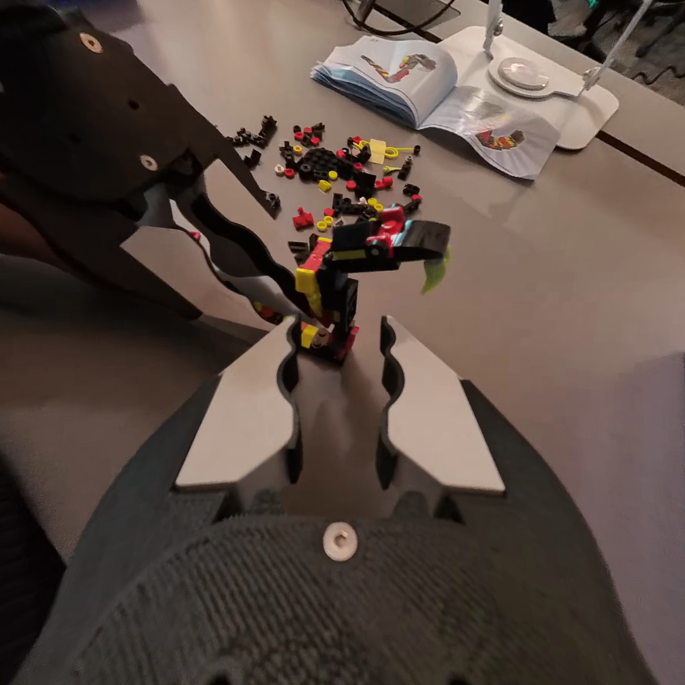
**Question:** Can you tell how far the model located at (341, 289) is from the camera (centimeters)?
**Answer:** ~12.7 cm

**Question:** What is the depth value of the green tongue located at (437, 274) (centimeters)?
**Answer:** ~10.5 cm

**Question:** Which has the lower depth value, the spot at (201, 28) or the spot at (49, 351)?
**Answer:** the spot at (49, 351)

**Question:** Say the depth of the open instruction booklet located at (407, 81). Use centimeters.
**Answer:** ~29.4 cm

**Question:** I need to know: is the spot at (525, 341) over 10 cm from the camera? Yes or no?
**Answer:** yes

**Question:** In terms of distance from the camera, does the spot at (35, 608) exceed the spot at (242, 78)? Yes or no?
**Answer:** no

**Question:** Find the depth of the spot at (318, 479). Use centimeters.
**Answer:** ~16.4 cm

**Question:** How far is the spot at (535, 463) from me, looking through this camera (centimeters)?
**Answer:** ~6.7 cm

